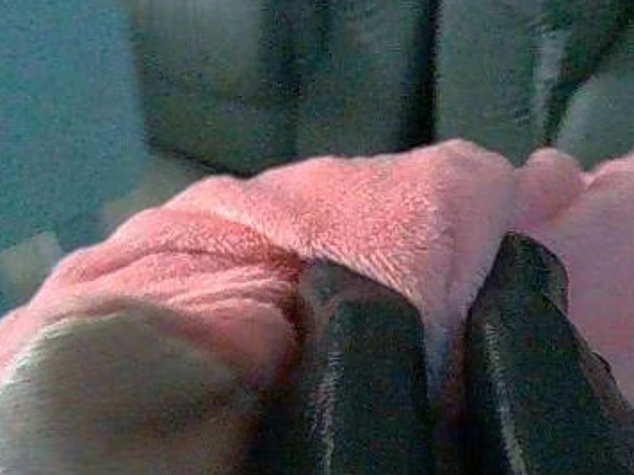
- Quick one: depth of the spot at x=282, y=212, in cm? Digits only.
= 10.5
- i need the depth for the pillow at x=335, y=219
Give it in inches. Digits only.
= 3.8
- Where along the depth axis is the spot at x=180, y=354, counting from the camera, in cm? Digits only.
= 6.9
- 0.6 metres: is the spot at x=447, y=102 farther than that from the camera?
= yes
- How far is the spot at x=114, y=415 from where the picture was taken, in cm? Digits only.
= 6.5
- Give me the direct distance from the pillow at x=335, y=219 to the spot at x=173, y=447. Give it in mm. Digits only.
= 40
